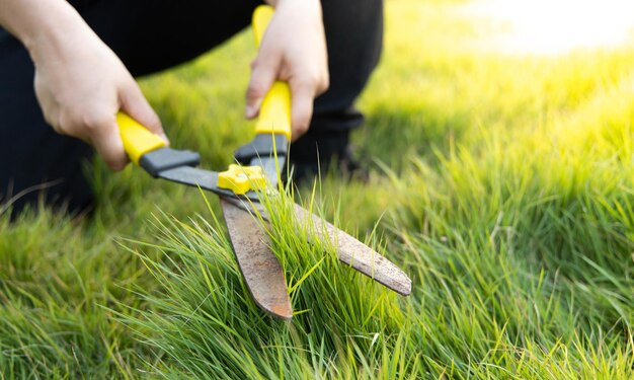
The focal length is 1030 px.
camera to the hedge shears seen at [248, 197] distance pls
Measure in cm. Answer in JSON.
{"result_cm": 88.8}

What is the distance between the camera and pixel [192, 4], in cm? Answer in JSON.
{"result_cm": 125.4}

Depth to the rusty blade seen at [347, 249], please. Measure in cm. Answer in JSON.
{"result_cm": 80.2}

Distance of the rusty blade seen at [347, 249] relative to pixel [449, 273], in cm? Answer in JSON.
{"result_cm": 17.3}

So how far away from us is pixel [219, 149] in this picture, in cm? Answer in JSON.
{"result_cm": 134.8}

